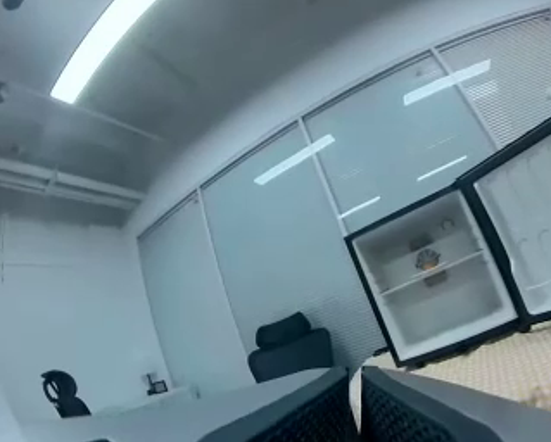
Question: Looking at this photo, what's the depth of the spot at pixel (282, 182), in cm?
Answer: About 193.0 cm

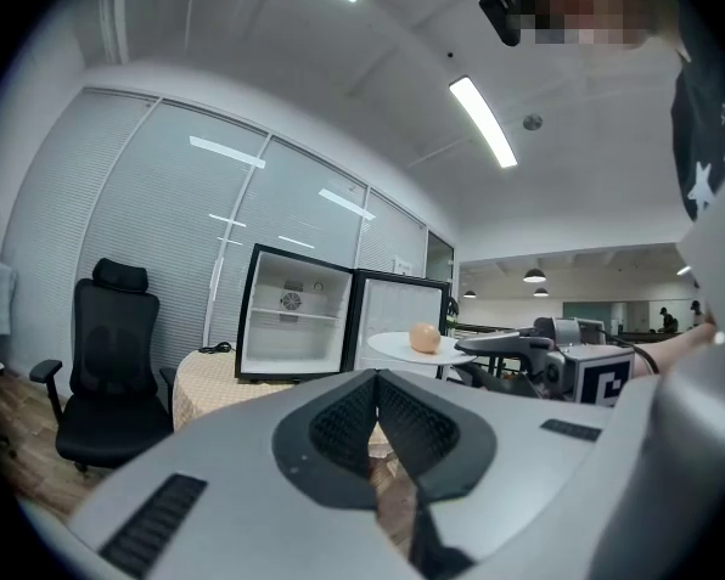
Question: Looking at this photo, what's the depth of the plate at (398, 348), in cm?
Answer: About 23.2 cm

